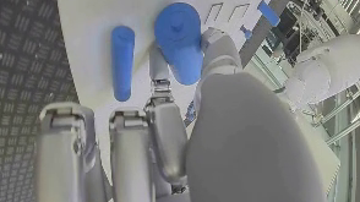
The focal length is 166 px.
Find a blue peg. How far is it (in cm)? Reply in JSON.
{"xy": [124, 60], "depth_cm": 9.3}
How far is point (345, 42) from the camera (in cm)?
31.6
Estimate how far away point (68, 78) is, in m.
0.088
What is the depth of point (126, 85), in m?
0.110
